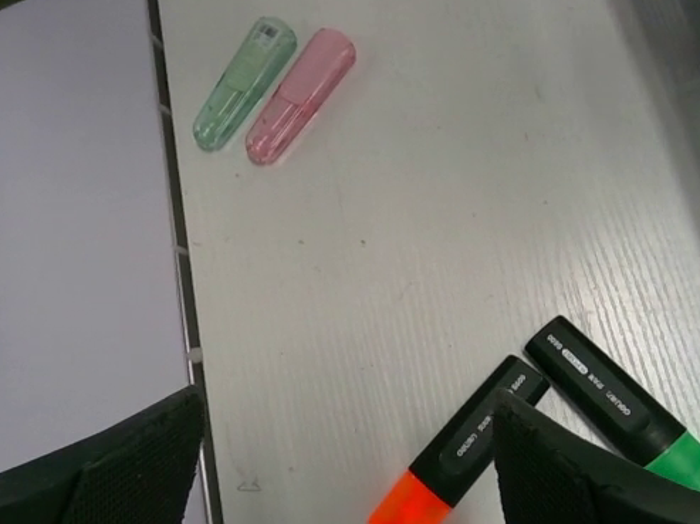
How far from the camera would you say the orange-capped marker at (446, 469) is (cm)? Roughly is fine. 25 cm
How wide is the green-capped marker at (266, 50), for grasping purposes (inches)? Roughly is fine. 1 in
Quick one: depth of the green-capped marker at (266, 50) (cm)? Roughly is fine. 32 cm
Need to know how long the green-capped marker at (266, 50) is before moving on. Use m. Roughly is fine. 0.09 m
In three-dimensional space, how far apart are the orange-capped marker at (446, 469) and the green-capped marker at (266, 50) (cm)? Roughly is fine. 25 cm
